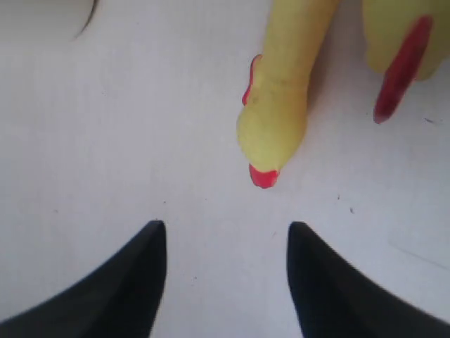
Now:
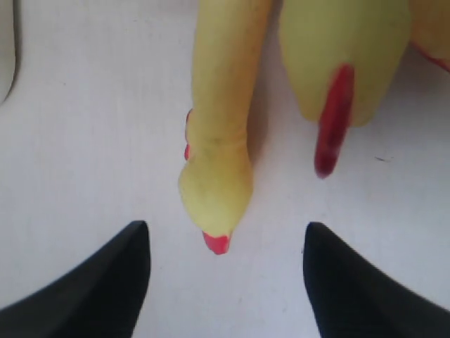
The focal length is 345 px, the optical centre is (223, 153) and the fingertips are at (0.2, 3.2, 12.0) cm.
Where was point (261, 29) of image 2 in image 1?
out of view
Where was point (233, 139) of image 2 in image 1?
[297, 83]
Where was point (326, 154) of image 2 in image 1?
[390, 96]
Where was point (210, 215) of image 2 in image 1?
[264, 150]
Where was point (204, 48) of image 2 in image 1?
out of view
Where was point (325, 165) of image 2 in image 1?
[386, 108]
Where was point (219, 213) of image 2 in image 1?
[272, 149]
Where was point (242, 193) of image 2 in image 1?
[296, 135]
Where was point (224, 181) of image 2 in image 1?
[282, 121]
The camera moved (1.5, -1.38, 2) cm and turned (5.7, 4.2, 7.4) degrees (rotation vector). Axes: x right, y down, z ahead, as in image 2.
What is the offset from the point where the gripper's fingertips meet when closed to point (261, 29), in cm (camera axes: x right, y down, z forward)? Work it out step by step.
In image 1: out of view, so can't triangulate
Estimated depth ≈ 12.9 cm
Right of the camera = (x - centre x) × depth / focal length = (261 - 223) × 12.9 / 345 = 1.4 cm
Down from the camera = (y - centre y) × depth / focal length = (29 - 153) × 12.9 / 345 = -4.6 cm
From the fingertips = (right, down, depth) - fingertips = (1.4, -4.6, 12.9) - (0.2, 3.2, 12.0) = (1.2, -7.8, 0.9) cm
Between the fingers? no
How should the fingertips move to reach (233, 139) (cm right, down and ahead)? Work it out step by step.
In image 1: (297, 83)
Lens distortion: small
Corrected for the turn = (297, 83) rotated by (-5.7, -4.2, -7.4) degrees = (263, 112)
Disparity in x = 263 - 233 = 30 px
Pixels from centre = 263 - 223 = 40 px
Depth = (focal length × move right - pixels from centre × move ahead) / disparity = (345 × 1.5 - 40 × 2) / 30 = (517.5 - 80) / 30 = 437.5 / 30 = 14.6 cm
Right of the camera = (x - centre x) × depth / focal length = (233 - 223) × 14.6 / 345 = 0.4 cm
Down from the camera = (y - centre y) × depth / focal length = (139 - 153) × 14.6 / 345 = -0.6 cm
From the fingertips = (right, down, depth) - fingertips = (0.4, -0.6, 14.6) - (0.2, 3.2, 12.0) = (0.2, -3.8, 2.6) cm
Between the fingers? no
